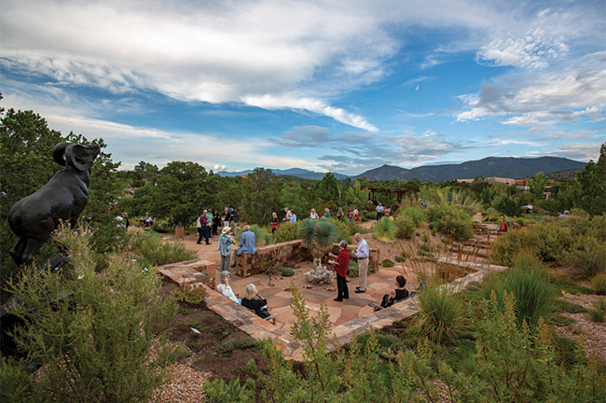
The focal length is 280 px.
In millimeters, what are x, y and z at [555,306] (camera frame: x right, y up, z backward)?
(3775, -1570, -4258)

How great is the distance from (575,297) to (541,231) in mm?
3489

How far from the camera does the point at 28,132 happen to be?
15.7 feet

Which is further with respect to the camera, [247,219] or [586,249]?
[247,219]

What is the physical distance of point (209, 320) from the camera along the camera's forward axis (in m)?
4.39

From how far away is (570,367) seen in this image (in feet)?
10.4

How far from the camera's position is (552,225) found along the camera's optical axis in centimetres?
884

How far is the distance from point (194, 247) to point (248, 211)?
9.34 meters

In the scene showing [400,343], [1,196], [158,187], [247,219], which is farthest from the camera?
[247,219]

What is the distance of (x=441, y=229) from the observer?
13.0 metres

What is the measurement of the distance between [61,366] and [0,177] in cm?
375

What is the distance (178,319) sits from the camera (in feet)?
14.4

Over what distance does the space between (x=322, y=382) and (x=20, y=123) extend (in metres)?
6.14

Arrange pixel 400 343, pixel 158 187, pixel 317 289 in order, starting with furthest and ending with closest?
1. pixel 158 187
2. pixel 317 289
3. pixel 400 343

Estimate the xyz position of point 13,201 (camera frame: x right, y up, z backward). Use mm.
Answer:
(-4572, -7, -4492)

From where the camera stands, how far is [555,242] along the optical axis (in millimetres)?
7902

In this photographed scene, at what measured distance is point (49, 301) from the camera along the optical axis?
6.64 feet

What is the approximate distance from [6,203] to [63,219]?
6.46 feet

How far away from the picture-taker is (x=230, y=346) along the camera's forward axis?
11.6 feet

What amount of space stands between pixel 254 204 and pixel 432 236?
12690 millimetres

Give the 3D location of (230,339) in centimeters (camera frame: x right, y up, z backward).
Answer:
(-96, -184, -380)

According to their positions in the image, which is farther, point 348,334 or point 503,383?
point 348,334

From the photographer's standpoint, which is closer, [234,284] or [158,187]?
[234,284]
